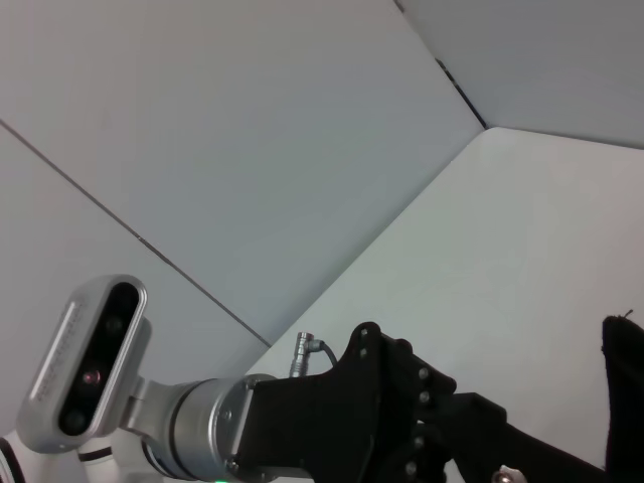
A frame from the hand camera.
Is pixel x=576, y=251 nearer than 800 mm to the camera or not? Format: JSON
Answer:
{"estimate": true}
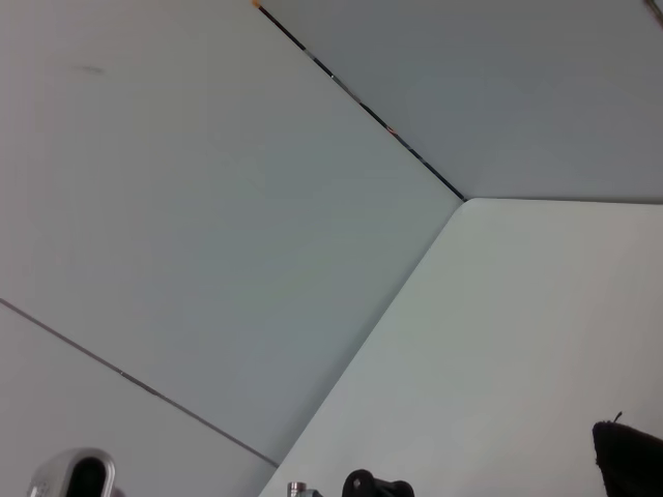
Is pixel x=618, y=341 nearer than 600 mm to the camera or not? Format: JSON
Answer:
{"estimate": true}
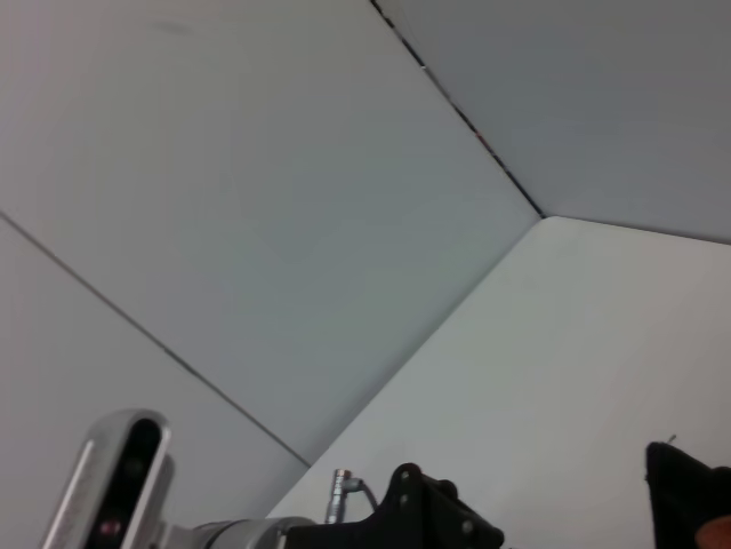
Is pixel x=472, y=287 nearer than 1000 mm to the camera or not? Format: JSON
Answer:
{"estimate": true}
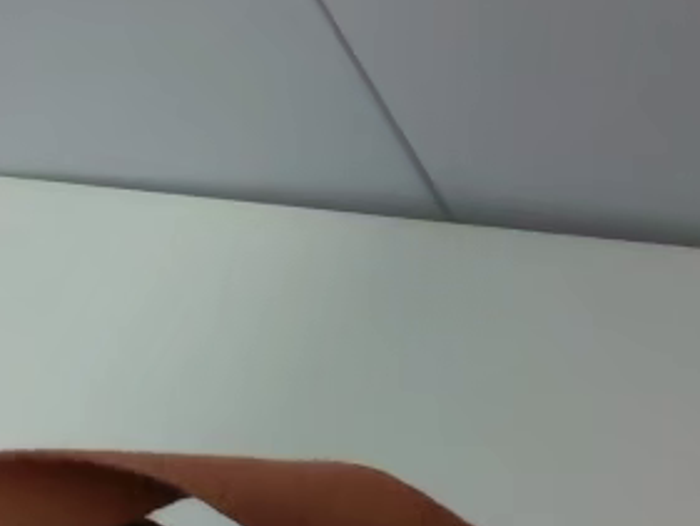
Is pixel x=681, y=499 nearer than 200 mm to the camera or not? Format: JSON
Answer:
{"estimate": false}
